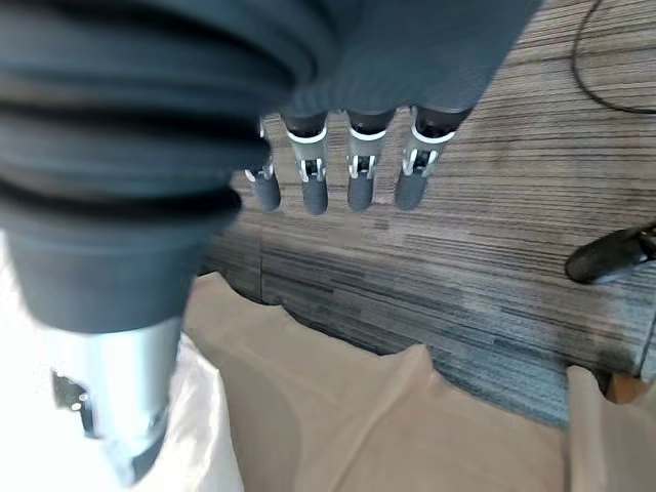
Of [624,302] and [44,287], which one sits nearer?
[44,287]

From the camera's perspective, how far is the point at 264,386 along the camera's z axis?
434 mm

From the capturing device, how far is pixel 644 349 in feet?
1.619

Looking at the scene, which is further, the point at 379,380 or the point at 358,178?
the point at 379,380

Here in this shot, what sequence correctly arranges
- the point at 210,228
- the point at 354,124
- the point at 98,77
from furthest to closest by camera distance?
1. the point at 354,124
2. the point at 210,228
3. the point at 98,77

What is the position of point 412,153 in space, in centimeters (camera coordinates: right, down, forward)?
(4.1, -4.4, 13.2)

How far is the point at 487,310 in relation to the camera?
61.6 centimetres

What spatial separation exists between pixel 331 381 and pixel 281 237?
564 mm

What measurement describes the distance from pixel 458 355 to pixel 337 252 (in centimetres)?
35.4

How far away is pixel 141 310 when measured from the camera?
66 millimetres

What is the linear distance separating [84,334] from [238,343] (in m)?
0.465

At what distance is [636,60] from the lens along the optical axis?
1.440ft

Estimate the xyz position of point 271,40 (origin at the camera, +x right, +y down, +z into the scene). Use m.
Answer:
(-0.006, -0.034, 0.050)

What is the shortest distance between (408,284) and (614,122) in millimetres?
418

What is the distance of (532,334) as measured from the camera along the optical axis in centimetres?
58.0

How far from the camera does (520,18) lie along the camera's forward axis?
0.061 meters

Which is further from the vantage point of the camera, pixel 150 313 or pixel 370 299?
pixel 370 299

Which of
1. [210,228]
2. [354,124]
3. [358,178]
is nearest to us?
[210,228]

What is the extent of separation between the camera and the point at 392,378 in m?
0.423

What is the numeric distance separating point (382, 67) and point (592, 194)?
0.601 meters

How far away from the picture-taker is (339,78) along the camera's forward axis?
7.0 cm

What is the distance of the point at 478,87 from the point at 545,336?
0.636 metres

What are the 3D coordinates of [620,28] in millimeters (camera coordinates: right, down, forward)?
(434, -329, 443)
